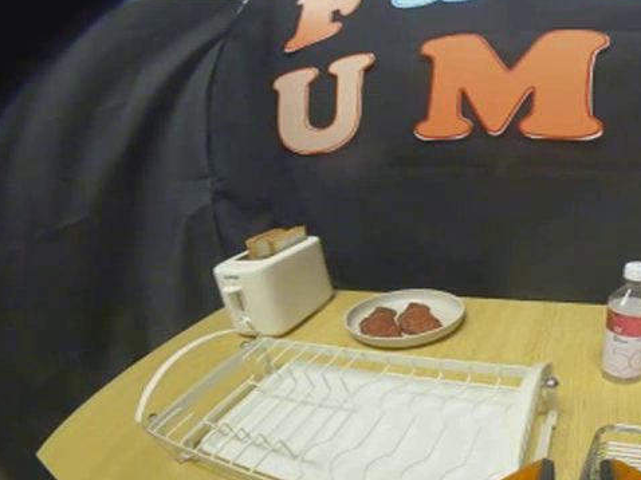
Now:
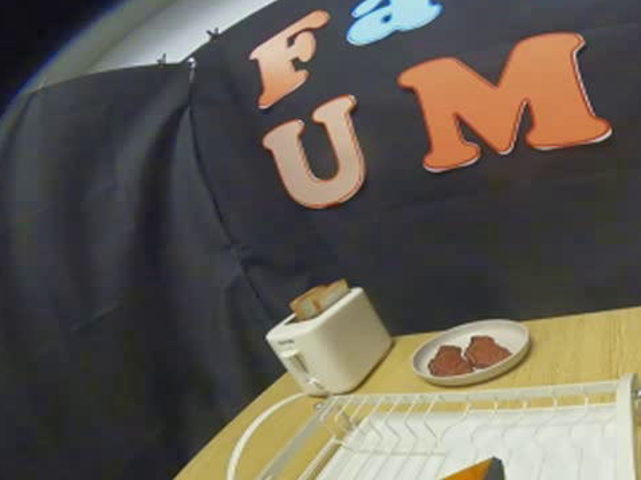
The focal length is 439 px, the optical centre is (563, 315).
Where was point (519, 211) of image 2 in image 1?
[486, 191]
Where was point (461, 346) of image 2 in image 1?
[397, 310]
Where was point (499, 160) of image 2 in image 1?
[486, 140]
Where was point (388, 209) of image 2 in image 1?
[367, 167]
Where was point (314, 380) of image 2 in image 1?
[248, 319]
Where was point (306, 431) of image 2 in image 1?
[226, 367]
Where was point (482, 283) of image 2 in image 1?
[431, 254]
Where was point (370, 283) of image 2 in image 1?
[328, 234]
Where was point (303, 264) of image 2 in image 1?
[270, 205]
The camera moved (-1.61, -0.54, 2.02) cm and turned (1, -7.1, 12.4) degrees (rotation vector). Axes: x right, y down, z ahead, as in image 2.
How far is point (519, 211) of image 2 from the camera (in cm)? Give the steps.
In image 1: (486, 191)
Lens distortion: too large to triangulate
Depth by eye: about 72.4 cm
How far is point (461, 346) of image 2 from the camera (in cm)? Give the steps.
In image 1: (397, 310)
Lens distortion: too large to triangulate
Depth by eye: about 71.8 cm
